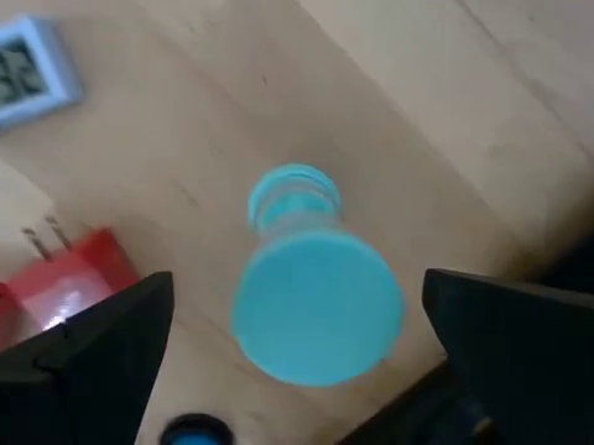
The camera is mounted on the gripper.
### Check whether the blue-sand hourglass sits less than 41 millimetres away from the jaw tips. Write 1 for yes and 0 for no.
1

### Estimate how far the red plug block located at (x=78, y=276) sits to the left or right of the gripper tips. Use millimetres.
left by 94

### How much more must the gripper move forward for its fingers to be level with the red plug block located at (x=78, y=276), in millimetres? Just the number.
62

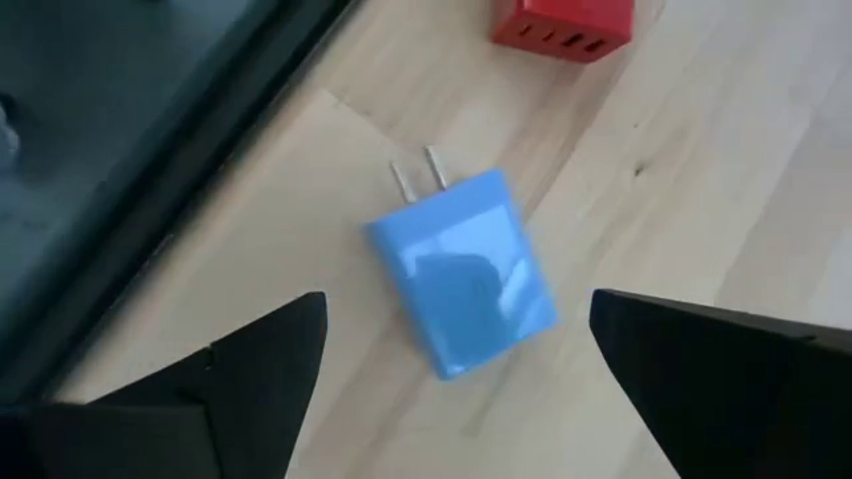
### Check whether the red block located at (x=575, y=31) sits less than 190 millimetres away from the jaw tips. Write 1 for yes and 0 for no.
1

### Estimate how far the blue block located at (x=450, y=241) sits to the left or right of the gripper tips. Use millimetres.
left by 2

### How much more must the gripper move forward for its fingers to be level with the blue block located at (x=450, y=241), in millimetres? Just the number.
33

